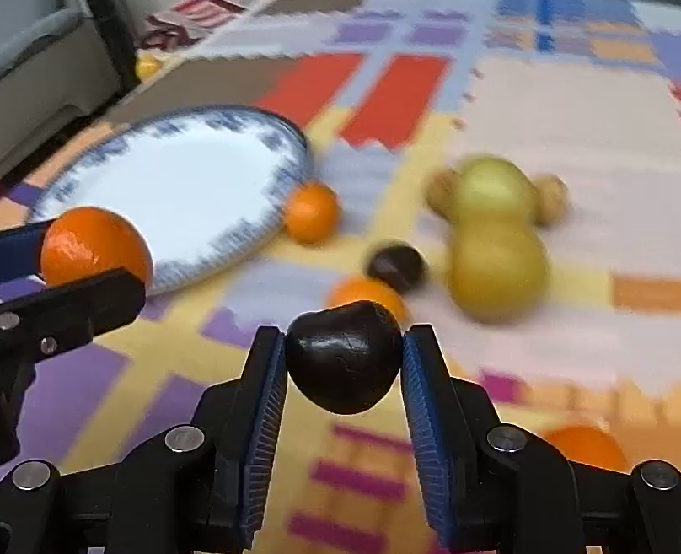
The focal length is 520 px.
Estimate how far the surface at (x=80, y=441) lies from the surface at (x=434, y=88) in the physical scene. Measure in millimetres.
Roughly 374 millimetres.
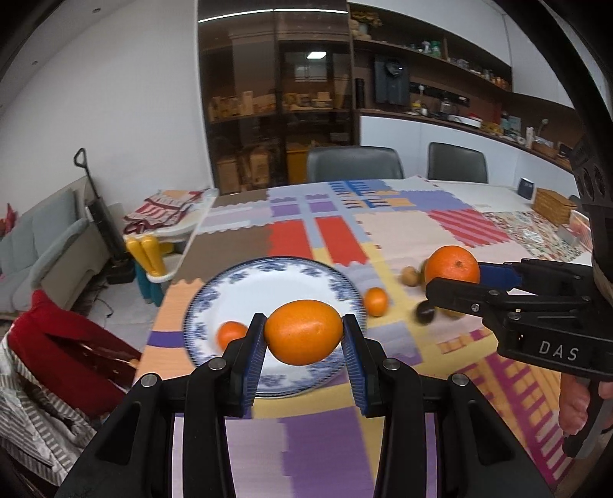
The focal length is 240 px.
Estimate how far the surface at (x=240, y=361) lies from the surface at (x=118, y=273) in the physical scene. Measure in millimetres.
Roughly 2002 millimetres.
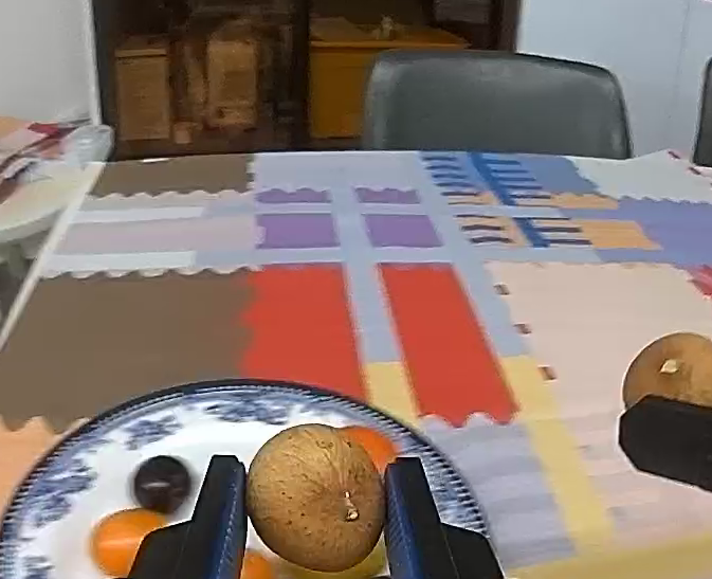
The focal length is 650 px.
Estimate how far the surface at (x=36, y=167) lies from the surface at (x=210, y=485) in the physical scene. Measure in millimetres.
Roughly 1312 millimetres.
